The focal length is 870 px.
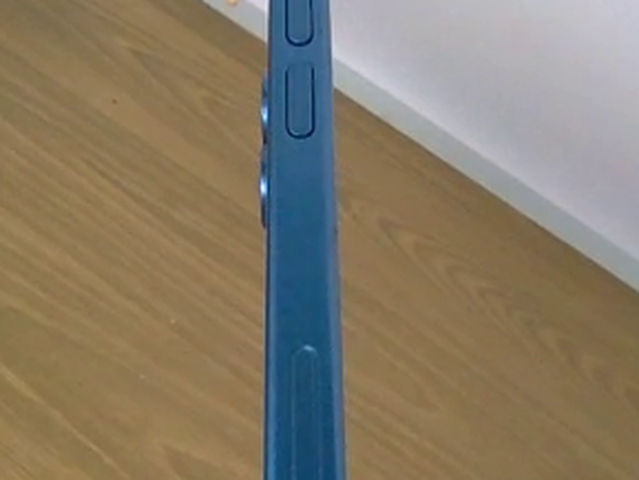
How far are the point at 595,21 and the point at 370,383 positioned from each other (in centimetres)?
20.3

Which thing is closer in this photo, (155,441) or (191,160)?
(155,441)

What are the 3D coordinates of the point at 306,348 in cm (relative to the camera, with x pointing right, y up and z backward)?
(-0.1, -1.1, -8.8)

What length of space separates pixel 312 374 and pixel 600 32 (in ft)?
1.262

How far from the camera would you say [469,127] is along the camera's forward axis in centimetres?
50.5

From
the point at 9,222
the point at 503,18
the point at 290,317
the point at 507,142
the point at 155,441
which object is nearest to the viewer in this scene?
the point at 290,317

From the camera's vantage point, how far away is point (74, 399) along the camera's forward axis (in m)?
0.353

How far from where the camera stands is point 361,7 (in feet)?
1.606

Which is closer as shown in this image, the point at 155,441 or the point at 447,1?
the point at 155,441

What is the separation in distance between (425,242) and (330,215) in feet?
1.173

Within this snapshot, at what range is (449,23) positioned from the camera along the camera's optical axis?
18.44 inches

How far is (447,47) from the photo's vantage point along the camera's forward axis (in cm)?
47.8

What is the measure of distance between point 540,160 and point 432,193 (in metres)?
0.072

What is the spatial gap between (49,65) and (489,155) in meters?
0.245

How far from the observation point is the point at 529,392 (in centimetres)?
41.8

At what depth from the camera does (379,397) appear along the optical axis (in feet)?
1.291

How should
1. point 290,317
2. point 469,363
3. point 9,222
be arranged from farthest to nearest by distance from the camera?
point 469,363 → point 9,222 → point 290,317

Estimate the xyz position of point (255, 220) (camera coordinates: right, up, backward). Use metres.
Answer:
(-0.032, 0.009, -0.428)

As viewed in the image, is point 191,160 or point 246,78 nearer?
point 191,160

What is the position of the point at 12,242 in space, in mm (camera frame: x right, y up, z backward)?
(-137, -1, -385)

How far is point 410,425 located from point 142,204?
16.3 cm

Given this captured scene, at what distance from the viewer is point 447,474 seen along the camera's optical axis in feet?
1.253

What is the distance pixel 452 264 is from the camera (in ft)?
1.470
